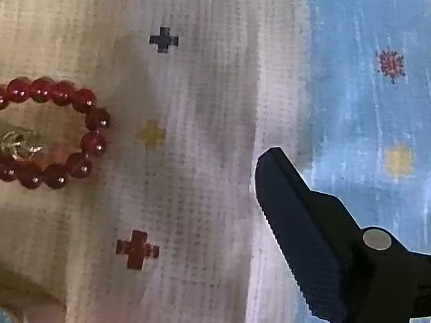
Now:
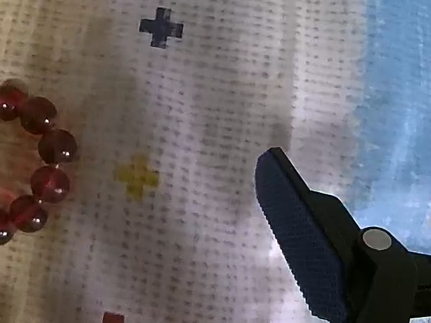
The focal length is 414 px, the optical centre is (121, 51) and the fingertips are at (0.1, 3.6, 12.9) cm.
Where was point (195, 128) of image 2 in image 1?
[190, 102]
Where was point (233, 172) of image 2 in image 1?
[217, 130]
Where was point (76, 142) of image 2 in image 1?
[110, 116]
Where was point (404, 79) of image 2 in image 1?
[343, 62]
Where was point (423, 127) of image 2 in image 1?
[364, 95]
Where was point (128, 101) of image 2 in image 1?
[144, 88]
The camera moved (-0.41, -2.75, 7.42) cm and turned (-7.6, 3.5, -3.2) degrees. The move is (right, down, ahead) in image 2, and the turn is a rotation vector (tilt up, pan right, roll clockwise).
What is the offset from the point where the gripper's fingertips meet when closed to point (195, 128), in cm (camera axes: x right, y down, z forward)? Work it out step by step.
Match in image 1: (190, 102)
Lens distortion: small
Corrected for the turn = (190, 102) rotated by (7.6, -3.5, 3.2) degrees = (162, 50)
Disparity in y = 50 - 128 = -78 px
Pixels from centre = 50 - 51 = -1 px
Depth = (focal length · move down - pixels from centre · move ahead) / disparity = (414 · (-2.75) - (-1) · 7.42) / (-78) = (-1138.5 - (-7.42)) / (-78) = -1131.08 / (-78) = 14.5 cm
Right of the camera = (x - centre x) · depth / focal length = (195 - 121) · 14.5 / 414 = 2.6 cm
Down from the camera = (y - centre y) · depth / focal length = (128 - 51) · 14.5 / 414 = 2.7 cm
From the fingertips = (right, down, depth) - fingertips = (2.6, 2.7, 14.5) - (0.1, 3.6, 12.9) = (2.5, -0.9, 1.6) cm
Between the fingers? no
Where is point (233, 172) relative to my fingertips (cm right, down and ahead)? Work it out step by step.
Match in image 1: (217, 130)
Lens distortion: large, but it mostly cancels out here
Corrected for the turn = (217, 130) rotated by (7.6, -3.5, 3.2) degrees = (186, 78)
Disparity in y = 78 - 172 = -94 px
Pixels from centre = 78 - 51 = 27 px
Depth = (focal length · move down - pixels from centre · move ahead) / disparity = (414 · (-2.75) - 27 · 7.42) / (-94) = (-1138.5 - 200.34) / (-94) = -1338.84 / (-94) = 14.2 cm
Right of the camera ≈ 4.1 cm
Down from the camera ≈ 4.4 cm
From the fingertips = (right, down, depth) - fingertips = (4.1, 4.4, 14.2) - (0.1, 3.6, 12.9) = (4.0, 0.8, 1.3) cm
Between the fingers? maybe
